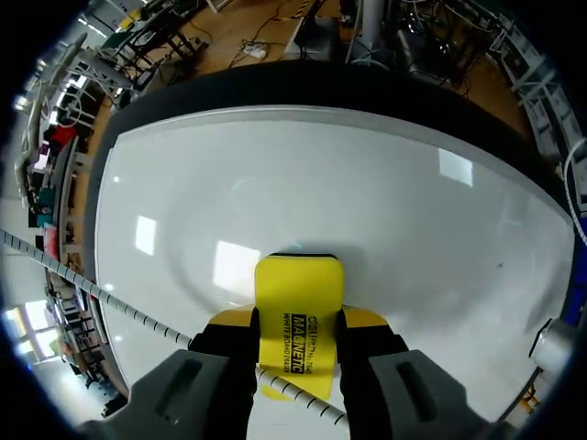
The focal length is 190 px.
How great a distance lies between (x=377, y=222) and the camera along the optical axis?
0.121 meters

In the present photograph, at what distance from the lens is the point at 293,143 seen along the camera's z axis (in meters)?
0.133

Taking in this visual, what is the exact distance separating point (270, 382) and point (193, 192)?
5.95 inches

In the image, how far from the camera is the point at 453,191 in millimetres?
110

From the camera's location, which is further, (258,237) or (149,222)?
(149,222)

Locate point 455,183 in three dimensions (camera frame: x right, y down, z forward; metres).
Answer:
(0.121, -0.031, 0.110)

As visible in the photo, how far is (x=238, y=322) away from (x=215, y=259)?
6.9 centimetres

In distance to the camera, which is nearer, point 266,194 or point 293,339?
point 293,339

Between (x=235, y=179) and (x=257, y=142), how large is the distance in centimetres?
3.3

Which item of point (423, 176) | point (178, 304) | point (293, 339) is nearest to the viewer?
point (293, 339)

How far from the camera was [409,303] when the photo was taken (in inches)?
4.46

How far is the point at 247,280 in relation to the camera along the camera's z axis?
134 millimetres

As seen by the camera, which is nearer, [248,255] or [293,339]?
[293,339]

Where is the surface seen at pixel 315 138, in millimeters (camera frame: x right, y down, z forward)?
(13, -62, 130)

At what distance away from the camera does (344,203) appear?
0.410 feet

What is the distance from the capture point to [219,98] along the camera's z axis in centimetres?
15.0

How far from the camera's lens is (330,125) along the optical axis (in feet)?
0.423

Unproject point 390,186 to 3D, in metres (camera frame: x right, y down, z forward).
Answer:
(0.063, -0.026, 0.120)

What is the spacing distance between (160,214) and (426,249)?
227 mm

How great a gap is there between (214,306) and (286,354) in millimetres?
77

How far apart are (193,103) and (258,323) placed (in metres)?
0.215

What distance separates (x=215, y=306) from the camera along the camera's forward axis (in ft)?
0.453

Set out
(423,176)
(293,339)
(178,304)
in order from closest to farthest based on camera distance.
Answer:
1. (293,339)
2. (423,176)
3. (178,304)
